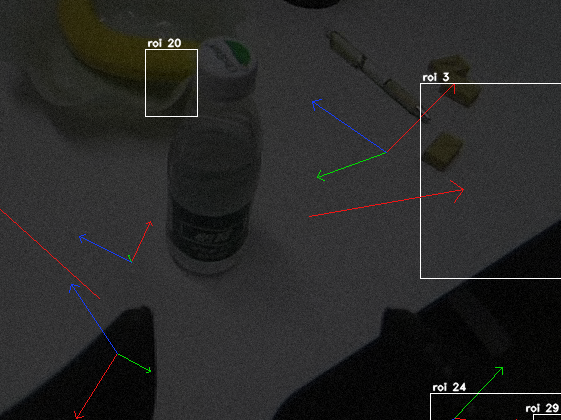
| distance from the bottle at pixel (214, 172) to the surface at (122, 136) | 186 millimeters |
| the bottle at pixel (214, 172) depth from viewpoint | 303 millimeters |
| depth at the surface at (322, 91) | 520 millimeters |
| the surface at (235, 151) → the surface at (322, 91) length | 244 millimeters |
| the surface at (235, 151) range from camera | 297 millimeters |
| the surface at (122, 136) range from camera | 459 millimeters |
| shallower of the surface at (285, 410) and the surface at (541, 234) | the surface at (285, 410) |
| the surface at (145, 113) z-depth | 450 millimeters |
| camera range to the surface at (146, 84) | 487 millimeters |
